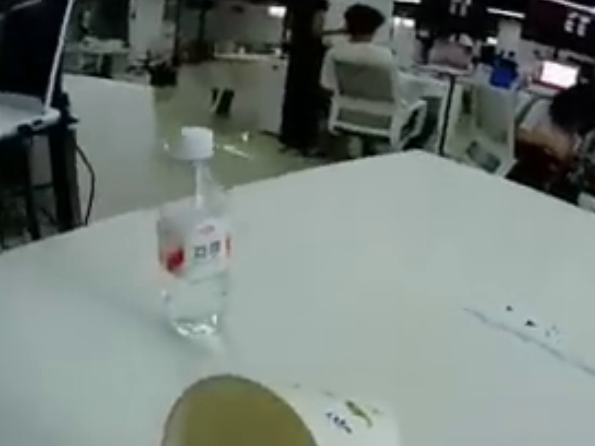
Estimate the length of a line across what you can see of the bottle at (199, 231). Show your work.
Actual size ≈ 5.8 cm
Edge pixels: (158, 231), (228, 231)
Apparent size = 228 - 158 = 70 px
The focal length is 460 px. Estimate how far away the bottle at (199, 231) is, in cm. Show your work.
Depth = focal length × actual size / apparent size = 460 × 5.8 / 70 = 38.1 cm
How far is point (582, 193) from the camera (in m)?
2.093
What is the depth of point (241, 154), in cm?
379.3
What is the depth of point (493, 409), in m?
0.358
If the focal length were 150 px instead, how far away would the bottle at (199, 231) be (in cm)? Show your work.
Depth = focal length × actual size / apparent size = 150 × 5.8 / 70 = 12.4 cm
